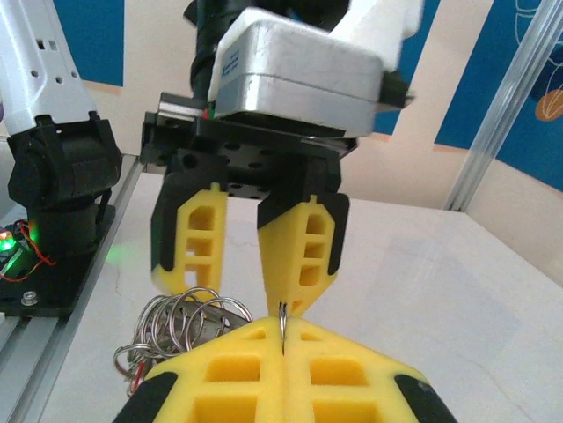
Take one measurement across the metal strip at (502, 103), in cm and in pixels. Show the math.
Actual size ≈ 5.7 cm
Opposite edges: (493, 99), (518, 112)
Size in pixels = √((518 - 493)² + (112 - 99)²) = 28 px
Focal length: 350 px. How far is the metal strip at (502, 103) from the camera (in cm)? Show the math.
Distance = focal length · actual size / size in pixels = 350 · 5.7 / 28 = 71.2 cm
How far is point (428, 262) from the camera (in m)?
0.551
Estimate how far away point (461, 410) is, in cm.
31.7
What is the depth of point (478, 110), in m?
0.744
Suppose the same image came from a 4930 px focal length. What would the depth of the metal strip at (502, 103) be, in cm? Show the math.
Distance = focal length · actual size / size in pixels = 4930 · 5.7 / 28 = 1003.6 cm
